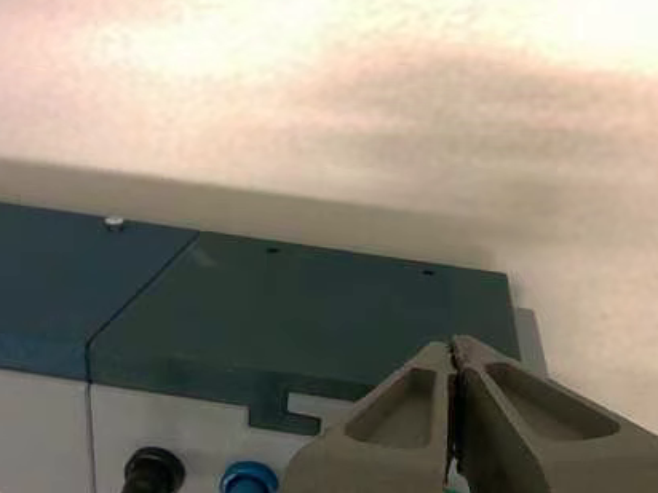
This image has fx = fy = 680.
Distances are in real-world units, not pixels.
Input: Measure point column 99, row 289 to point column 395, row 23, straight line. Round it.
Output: 11 centimetres
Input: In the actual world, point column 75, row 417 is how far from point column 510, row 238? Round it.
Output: 14 centimetres
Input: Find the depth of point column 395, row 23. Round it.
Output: 20 centimetres
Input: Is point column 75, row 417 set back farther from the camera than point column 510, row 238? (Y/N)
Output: N
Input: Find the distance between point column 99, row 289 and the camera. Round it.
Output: 19 centimetres
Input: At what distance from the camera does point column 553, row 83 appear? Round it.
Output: 20 centimetres
